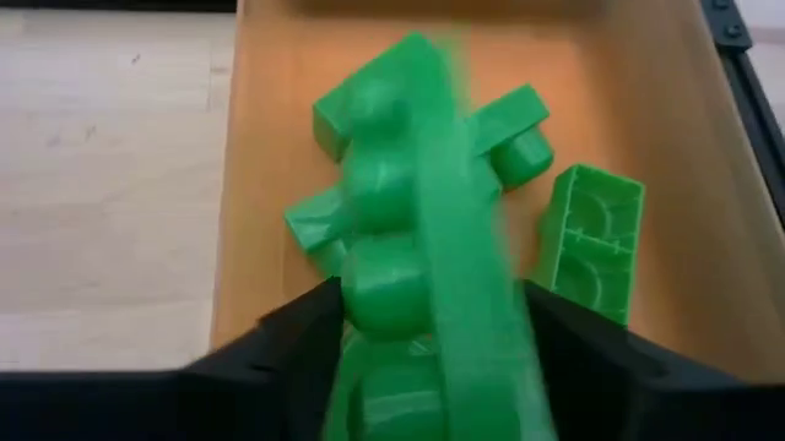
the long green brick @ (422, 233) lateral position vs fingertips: left 3 mm
